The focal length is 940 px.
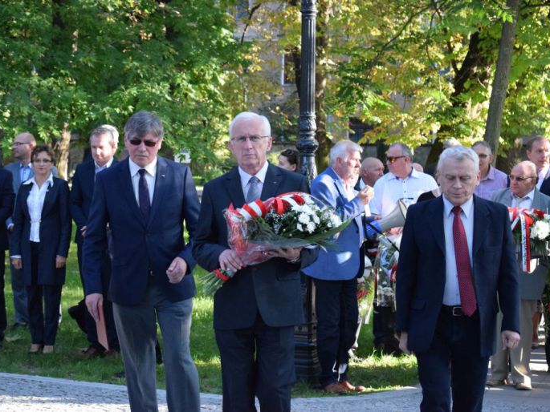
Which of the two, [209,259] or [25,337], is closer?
[209,259]

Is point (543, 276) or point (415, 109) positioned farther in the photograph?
point (415, 109)

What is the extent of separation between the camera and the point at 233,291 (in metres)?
5.89

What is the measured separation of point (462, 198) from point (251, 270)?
4.72 ft

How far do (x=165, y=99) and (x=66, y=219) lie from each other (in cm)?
825

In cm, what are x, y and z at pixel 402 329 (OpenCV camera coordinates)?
(83, 80, 611)

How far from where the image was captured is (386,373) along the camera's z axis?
984 cm

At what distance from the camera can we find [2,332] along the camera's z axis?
1101 centimetres

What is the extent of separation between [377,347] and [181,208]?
5.02 m

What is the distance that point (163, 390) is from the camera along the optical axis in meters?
8.72

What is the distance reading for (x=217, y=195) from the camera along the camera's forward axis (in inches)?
237

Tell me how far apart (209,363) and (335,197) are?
251 cm

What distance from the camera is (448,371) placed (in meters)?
6.07

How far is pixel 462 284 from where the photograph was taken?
5934 millimetres

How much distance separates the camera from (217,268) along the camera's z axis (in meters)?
5.83

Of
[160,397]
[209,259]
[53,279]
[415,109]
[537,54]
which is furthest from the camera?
[415,109]

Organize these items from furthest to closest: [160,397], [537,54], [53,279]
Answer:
[537,54] > [53,279] > [160,397]

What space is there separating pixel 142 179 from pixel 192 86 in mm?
13040

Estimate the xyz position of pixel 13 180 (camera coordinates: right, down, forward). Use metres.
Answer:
(-3.34, -0.32, 11.91)

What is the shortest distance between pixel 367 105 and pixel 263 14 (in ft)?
34.3

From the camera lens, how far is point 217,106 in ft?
68.4

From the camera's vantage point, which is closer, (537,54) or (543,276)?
(543,276)

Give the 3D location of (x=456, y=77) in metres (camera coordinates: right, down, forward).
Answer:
(4.49, -3.19, 23.23)
